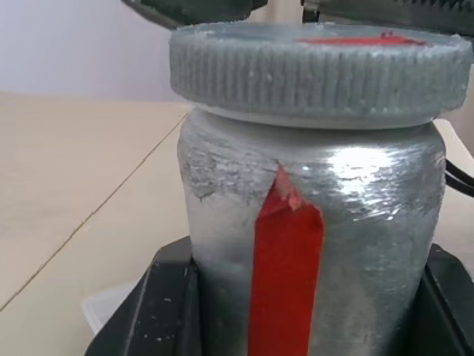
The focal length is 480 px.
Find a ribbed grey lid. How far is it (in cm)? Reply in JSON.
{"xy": [350, 73], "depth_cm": 5.7}
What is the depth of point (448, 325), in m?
0.066
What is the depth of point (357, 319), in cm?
6.9
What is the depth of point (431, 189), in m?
0.066
